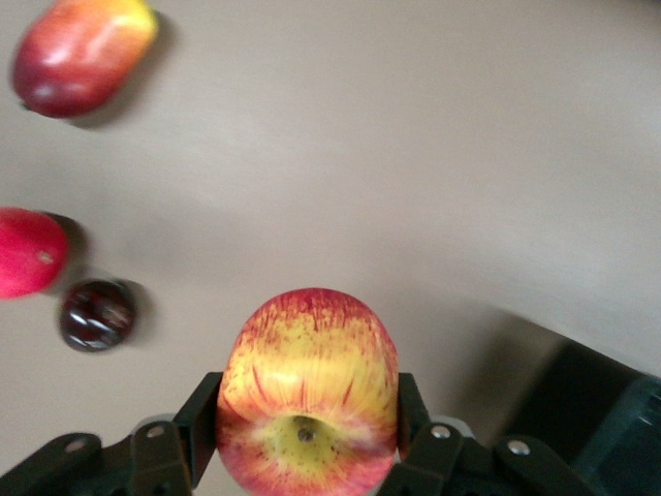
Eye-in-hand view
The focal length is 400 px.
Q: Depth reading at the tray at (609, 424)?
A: 257 millimetres
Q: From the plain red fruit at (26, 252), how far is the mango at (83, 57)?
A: 153 millimetres
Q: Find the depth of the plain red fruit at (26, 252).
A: 304 millimetres
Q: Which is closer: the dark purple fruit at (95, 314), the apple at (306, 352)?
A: the apple
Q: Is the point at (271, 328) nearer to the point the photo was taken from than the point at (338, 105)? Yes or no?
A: yes
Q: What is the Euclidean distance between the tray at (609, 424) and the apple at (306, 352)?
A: 242 millimetres
